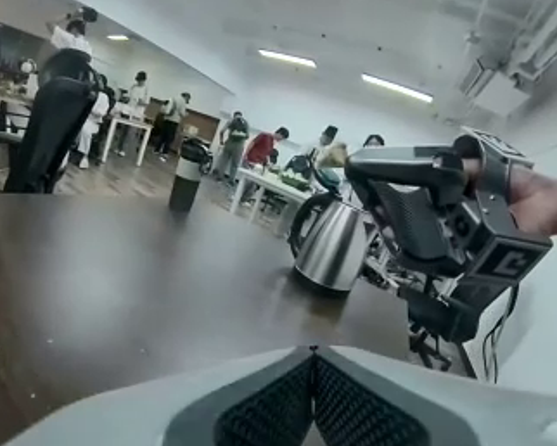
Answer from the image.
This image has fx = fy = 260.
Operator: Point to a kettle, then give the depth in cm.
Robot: <332, 241>, 56 centimeters
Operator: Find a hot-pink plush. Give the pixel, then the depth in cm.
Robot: I can't spot any hot-pink plush.
